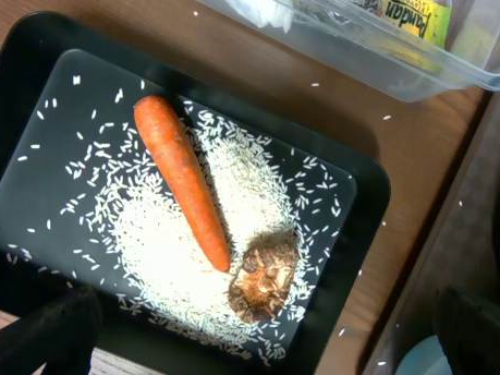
approx. length of the carrot:
13.3 centimeters.
the carrot grip opening:
2.3 centimeters.
range the white napkin @ (255, 3) to the carrot @ (162, 135):
10.7 centimeters.
the carrot depth:
24.1 centimeters.
the white napkin distance from viewpoint:
23.3 centimeters.
